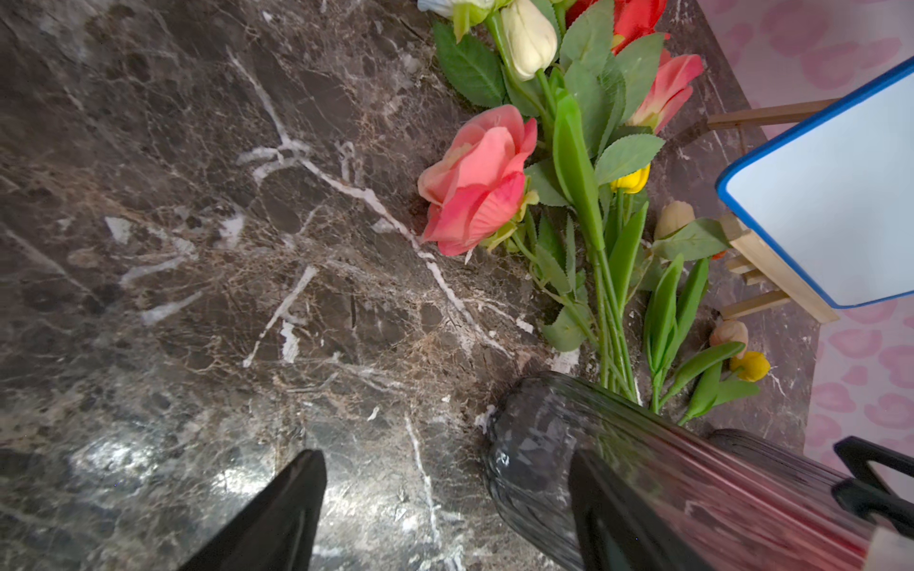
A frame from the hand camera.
Operator: Say someone nudges the pink bloom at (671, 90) straight toward the middle of the picture. Would it slide right or left?
A. right B. left
Robot: B.
Operator: Would the horizontal pixel coordinate of the centre be smaller than that of the pink bloom?
A. no B. yes
Robot: B.
